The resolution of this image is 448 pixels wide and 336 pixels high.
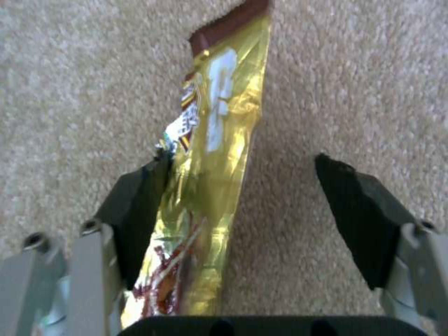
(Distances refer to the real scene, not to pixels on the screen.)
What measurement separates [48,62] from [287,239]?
16.7 centimetres

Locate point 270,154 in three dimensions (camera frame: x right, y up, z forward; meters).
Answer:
(0.027, 0.007, 0.136)

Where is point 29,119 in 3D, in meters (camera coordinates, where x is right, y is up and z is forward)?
(-0.119, 0.023, 0.138)

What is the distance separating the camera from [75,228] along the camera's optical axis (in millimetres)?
133

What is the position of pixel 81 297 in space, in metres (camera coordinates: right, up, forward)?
(-0.038, -0.026, 0.060)

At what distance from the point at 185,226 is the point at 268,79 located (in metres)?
0.082

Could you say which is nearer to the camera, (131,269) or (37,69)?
(131,269)

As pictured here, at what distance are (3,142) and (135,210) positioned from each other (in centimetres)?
11.2

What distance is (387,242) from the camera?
80 millimetres

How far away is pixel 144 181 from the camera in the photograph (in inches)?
3.94

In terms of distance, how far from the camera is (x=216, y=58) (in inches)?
4.97

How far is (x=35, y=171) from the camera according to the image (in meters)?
0.135

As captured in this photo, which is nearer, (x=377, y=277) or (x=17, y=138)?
(x=377, y=277)

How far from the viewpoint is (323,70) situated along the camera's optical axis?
0.448 ft

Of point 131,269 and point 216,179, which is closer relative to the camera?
point 131,269

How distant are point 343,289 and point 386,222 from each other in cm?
6.5

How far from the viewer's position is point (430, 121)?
133mm

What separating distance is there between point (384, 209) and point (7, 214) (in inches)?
7.66

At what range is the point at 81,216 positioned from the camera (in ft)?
0.437

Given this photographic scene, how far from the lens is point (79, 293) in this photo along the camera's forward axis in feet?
0.200

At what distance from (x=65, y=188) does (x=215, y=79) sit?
101mm
